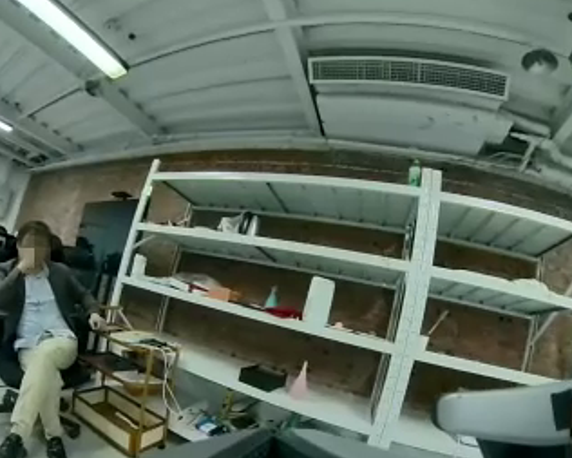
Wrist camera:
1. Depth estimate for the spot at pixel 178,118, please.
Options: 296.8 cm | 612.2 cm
296.8 cm
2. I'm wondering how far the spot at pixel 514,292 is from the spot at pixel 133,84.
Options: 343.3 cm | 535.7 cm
343.3 cm
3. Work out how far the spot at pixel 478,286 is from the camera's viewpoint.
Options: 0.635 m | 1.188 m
1.188 m
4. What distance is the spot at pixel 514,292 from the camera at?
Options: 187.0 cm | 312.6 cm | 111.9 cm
111.9 cm
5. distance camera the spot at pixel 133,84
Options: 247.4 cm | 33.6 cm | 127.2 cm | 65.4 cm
247.4 cm
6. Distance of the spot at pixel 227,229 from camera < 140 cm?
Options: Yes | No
No
